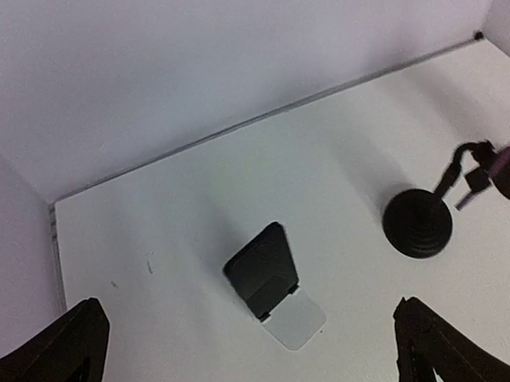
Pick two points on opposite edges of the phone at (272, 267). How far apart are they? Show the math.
True size ≈ 7.1 cm
Edge pixels: (239, 297), (291, 251)
Apparent size = √((291 - 239)² + (297 - 251)²) = 69 px
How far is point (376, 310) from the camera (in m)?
0.399
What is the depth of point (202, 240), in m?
0.494
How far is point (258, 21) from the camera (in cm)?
49.9
